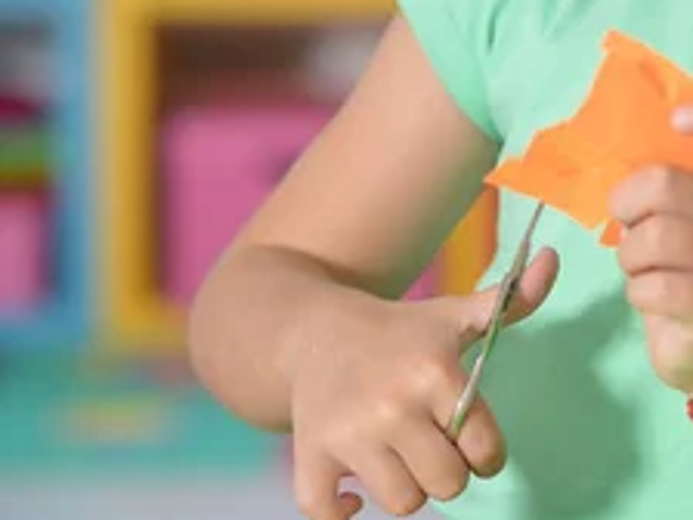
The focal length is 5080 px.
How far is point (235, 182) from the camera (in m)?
3.860
